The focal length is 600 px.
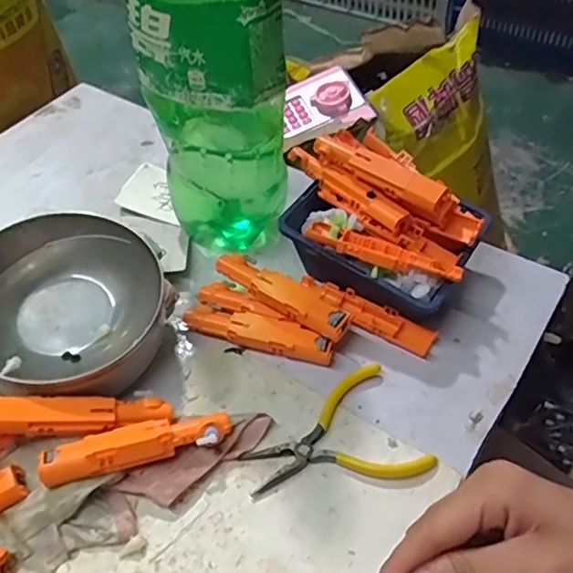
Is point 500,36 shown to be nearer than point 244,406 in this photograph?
No

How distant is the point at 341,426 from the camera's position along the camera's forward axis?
0.418 m

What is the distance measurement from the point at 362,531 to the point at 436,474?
6.2 cm

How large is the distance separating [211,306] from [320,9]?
1728mm

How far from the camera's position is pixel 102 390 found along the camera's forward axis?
40.6 cm

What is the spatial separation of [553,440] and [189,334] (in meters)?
0.651

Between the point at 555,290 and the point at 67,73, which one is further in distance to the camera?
the point at 67,73

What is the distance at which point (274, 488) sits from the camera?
39.0cm

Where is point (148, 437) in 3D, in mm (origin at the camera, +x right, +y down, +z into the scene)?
(-89, 97, 384)

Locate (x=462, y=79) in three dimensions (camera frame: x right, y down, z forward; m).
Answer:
(0.183, -0.216, 0.622)

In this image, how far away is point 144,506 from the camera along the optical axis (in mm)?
385

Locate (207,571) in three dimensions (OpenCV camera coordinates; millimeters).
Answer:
(-47, 172, 359)

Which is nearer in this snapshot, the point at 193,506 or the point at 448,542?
the point at 448,542

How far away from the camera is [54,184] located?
60.7 cm

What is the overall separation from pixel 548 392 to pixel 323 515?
0.682 m

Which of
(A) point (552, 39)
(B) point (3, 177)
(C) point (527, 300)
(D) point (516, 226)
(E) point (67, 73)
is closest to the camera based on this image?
(C) point (527, 300)

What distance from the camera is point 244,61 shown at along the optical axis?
1.279 ft

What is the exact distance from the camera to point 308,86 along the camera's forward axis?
78.9 centimetres

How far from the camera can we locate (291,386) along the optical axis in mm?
443

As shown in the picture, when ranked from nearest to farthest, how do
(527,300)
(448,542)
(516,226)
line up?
(448,542) → (527,300) → (516,226)

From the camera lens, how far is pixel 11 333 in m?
0.418

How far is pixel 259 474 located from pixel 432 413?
0.129 meters

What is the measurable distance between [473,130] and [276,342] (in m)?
0.357
